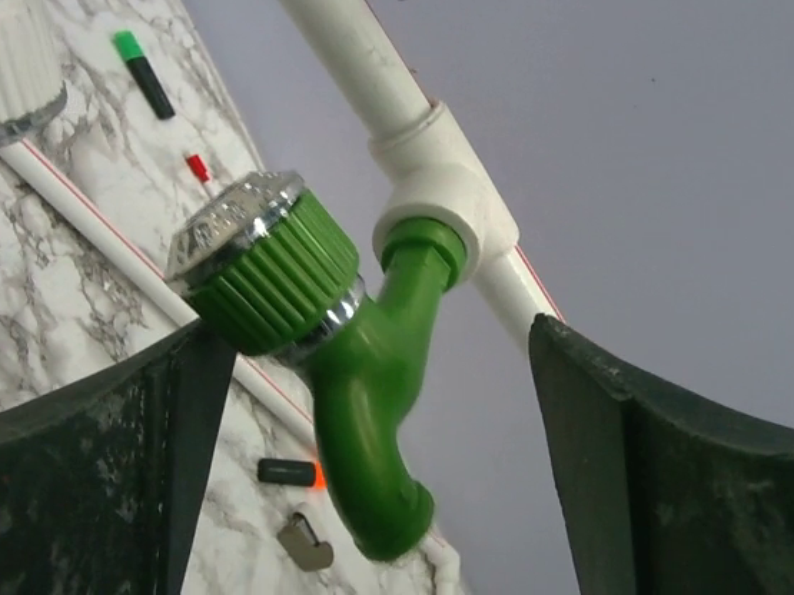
The green tap at pixel (369,381) is located 0.021 m from the end effector's fingertips.
